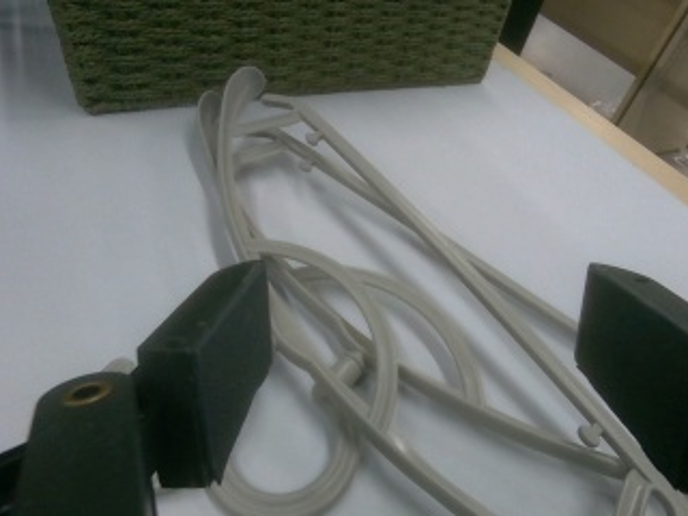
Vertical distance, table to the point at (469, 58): 27 mm
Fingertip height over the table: 115 mm
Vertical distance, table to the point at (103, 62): 37 mm
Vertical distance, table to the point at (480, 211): 0 mm
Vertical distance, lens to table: 197 mm
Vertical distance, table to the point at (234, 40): 49 mm
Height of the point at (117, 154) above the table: 0 mm
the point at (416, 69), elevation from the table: 18 mm
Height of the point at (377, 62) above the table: 27 mm
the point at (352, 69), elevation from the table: 21 mm
